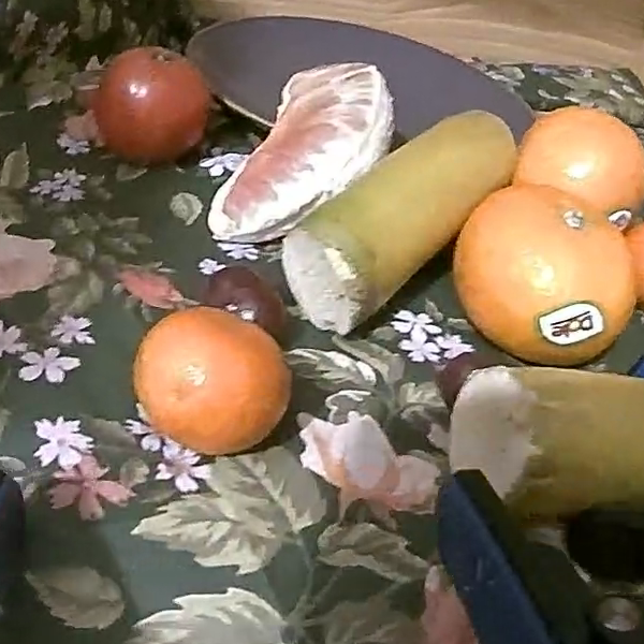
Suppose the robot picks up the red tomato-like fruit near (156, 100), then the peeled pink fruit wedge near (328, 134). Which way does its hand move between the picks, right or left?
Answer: Right.
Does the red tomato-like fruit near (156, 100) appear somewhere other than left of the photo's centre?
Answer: No.
